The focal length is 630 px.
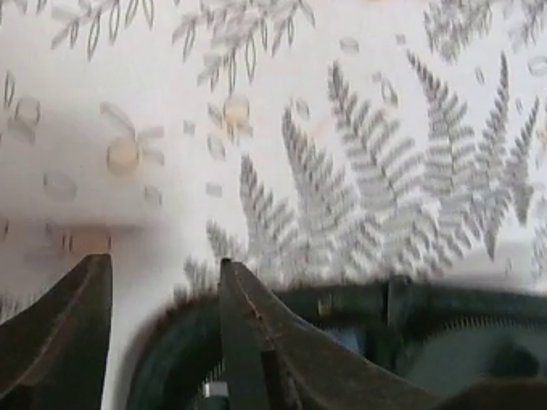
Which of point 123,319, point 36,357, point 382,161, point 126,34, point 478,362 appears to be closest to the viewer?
point 36,357

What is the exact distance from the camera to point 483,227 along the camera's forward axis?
247mm

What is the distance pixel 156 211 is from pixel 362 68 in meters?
0.074

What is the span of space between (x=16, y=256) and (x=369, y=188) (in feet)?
0.366

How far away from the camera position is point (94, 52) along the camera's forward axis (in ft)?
0.466

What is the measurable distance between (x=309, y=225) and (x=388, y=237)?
3.5cm

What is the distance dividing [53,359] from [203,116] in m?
0.094

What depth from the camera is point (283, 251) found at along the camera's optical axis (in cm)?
19.5

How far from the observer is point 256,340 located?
0.317ft

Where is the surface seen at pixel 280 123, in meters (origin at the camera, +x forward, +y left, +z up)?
(0.179, -0.002, 0.023)

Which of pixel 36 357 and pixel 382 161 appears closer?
pixel 36 357

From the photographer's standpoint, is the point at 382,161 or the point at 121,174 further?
the point at 382,161

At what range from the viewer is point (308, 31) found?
0.175m

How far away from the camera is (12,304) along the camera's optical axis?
14.9 centimetres

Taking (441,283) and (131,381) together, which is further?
(441,283)

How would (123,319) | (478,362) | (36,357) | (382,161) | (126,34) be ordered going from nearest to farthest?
(36,357) < (126,34) < (123,319) < (382,161) < (478,362)

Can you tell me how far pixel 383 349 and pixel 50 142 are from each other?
13.2 centimetres

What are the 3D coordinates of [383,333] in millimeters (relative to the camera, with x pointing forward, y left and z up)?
(218, -36, -43)

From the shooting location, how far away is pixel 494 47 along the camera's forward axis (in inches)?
8.65

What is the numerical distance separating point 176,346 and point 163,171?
50 millimetres

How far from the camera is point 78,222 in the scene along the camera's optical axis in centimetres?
15.3

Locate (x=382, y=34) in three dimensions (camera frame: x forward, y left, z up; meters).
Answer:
(0.191, -0.031, 0.050)

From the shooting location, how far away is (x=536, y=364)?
242 millimetres
